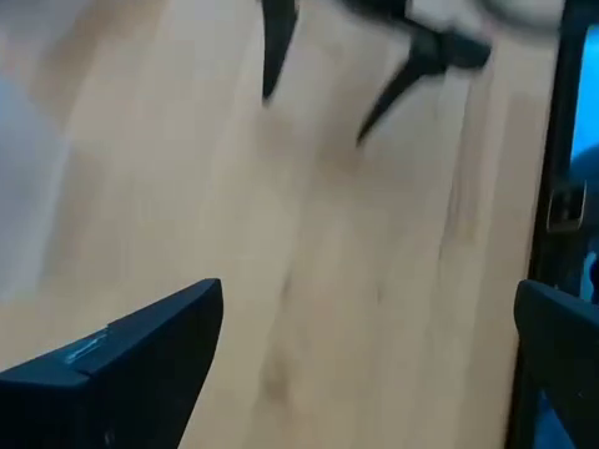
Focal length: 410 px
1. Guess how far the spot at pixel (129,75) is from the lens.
~15.9 in
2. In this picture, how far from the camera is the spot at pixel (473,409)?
~14.6 in
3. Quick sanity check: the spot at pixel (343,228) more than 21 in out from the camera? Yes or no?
No
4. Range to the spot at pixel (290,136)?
~16.0 in
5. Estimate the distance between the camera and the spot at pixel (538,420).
~14.6 in
